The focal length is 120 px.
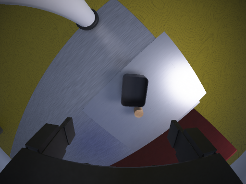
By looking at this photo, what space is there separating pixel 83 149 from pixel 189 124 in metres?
0.70

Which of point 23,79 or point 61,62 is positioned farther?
point 23,79

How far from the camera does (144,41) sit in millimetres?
405

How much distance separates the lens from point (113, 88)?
0.46 m

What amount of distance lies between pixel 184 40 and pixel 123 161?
1426mm

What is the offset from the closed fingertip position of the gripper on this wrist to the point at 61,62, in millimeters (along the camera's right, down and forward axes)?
(-256, -162, 314)

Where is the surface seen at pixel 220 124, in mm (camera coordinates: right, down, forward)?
(1750, 592, 1523)

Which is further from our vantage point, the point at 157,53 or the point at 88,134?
the point at 88,134

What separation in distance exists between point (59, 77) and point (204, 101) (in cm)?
171.0

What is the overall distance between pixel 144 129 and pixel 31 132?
2.318 ft

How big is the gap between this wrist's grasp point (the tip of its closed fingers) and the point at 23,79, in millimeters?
1909

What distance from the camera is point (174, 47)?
407 mm

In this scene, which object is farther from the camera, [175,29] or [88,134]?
[175,29]

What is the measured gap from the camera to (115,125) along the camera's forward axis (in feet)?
1.69

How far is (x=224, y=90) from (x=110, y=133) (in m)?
1.84

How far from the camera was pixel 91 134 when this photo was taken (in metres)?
0.54

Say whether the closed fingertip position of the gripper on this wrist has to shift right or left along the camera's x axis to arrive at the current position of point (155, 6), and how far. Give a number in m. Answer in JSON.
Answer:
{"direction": "right", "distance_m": 0.360}

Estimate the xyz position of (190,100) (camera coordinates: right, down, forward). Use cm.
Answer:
(31.3, 4.1, 47.7)

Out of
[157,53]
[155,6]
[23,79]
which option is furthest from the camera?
[23,79]

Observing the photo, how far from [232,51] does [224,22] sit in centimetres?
44.4

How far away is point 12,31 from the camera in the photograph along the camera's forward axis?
104.1 centimetres

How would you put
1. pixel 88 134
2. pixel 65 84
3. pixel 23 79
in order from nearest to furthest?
pixel 65 84, pixel 88 134, pixel 23 79

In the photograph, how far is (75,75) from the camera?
447 mm

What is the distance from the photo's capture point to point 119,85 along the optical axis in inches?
17.98

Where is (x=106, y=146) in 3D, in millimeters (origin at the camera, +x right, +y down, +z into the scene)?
(-90, 289, 562)

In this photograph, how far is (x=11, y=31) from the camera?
104.3 cm

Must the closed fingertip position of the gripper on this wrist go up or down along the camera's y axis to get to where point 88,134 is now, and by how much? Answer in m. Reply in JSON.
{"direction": "down", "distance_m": 0.176}
